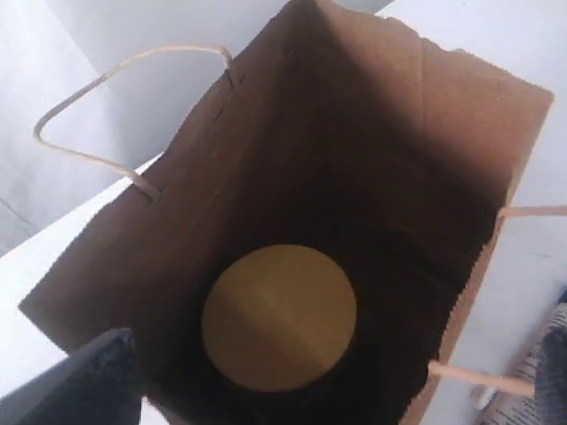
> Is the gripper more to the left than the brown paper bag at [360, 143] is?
yes
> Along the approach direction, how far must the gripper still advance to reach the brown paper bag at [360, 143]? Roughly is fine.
approx. 24 cm
